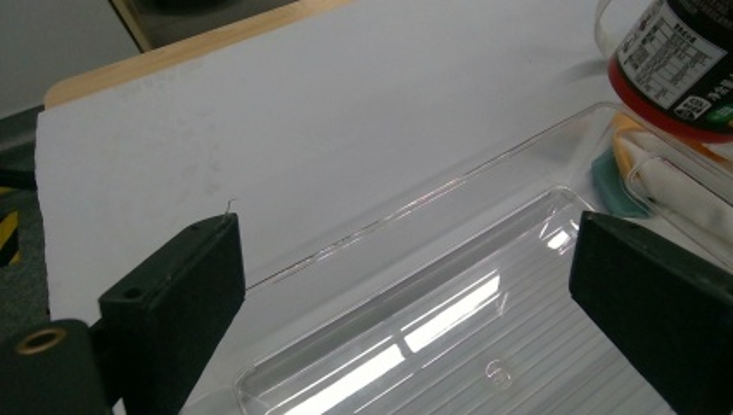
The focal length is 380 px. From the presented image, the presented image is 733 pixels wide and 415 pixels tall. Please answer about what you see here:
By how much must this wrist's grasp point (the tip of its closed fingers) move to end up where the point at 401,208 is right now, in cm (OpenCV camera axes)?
(1.6, -0.6, 15.5)

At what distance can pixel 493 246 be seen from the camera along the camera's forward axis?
0.245 m

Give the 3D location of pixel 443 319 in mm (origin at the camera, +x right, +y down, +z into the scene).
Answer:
(46, 66, 220)

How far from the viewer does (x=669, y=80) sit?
14.6 cm

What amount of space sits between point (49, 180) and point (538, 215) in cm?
38.0

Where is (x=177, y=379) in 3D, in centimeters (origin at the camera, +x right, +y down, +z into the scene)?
(-3.5, 3.2, 6.9)

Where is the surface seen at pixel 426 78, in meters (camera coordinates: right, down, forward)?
(0.057, -0.120, 0.349)

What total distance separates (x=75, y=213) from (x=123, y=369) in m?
0.282

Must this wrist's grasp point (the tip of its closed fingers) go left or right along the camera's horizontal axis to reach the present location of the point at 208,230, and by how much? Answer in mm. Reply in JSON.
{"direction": "left", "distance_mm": 46}

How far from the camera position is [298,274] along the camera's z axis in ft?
0.797

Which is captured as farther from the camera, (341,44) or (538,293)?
(341,44)

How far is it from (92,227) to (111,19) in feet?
3.963

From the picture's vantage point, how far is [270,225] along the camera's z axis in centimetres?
26.5

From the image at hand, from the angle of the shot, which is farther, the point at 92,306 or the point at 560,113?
the point at 560,113

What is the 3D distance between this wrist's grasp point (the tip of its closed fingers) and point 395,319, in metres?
0.125

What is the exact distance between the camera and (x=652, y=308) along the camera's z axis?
63 millimetres

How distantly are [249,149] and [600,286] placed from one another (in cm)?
28.3

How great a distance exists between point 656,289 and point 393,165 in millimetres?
235

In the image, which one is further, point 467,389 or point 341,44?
point 341,44

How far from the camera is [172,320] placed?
2.62 inches

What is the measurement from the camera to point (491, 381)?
0.199 meters

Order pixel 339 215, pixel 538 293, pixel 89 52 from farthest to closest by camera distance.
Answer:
pixel 89 52 > pixel 339 215 > pixel 538 293

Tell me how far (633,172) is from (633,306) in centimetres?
21.0

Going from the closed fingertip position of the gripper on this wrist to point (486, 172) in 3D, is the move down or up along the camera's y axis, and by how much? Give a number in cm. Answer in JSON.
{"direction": "up", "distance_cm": 3.3}

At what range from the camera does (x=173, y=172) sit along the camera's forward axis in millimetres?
300

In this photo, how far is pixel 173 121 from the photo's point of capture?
335 millimetres

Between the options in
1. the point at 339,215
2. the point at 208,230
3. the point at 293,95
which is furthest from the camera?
the point at 293,95
